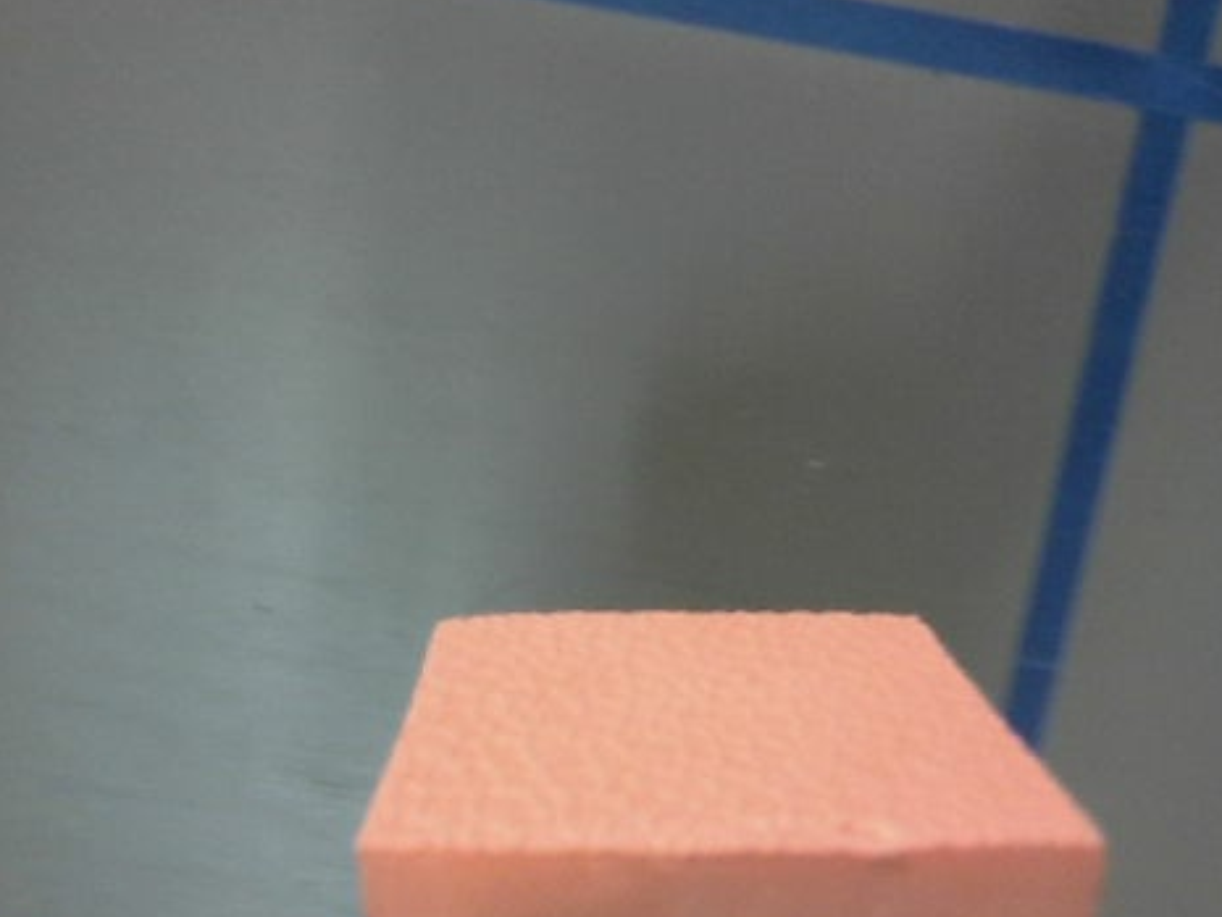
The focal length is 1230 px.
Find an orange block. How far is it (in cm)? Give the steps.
Position in the image: (731, 897)
Edge pixels: (366, 905), (1094, 905)
Size in the image = 1094 - 366 = 728 px
Real size ≈ 5.9 cm
Distance = focal length × real size / size in the image = 1230 × 5.9 / 728 = 10.0 cm
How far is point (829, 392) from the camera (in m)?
0.250
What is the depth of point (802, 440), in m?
0.253
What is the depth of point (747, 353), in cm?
24.9
